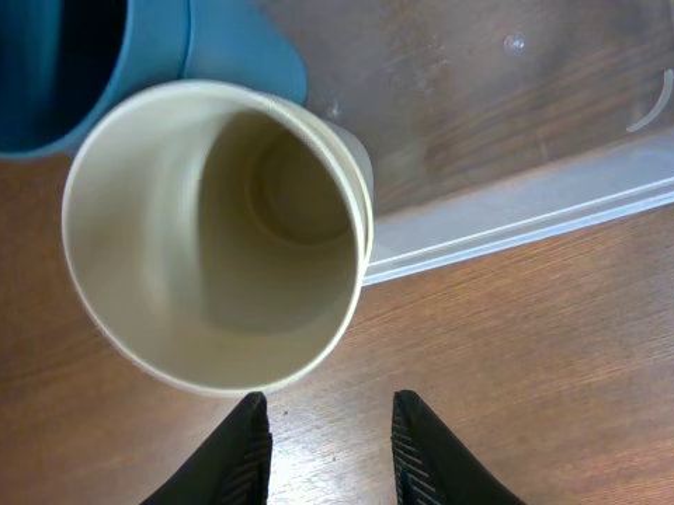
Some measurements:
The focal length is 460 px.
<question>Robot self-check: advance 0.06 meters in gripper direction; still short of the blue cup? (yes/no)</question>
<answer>yes</answer>
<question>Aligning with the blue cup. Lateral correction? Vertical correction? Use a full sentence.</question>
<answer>Pointing the fingers straight at the blue cup calls for a shift of 0.108 meters left and 0.061 meters up.</answer>
